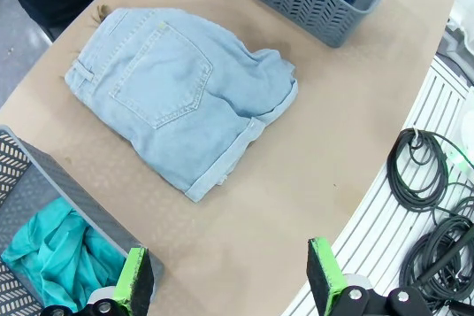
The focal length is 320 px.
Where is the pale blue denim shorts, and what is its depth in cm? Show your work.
Location: (165, 77)
Edges: (129, 141), (225, 29)
Size in pixels = √((225 − 129)² + (141 − 29)²) = 148 px
True size ≈ 20.8 cm
Distance from the camera = focal length × true size ÷ size in pixels = 320 × 20.8 ÷ 148 = 45.0 cm
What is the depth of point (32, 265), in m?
0.40
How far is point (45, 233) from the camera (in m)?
0.41
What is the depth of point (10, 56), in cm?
147.9
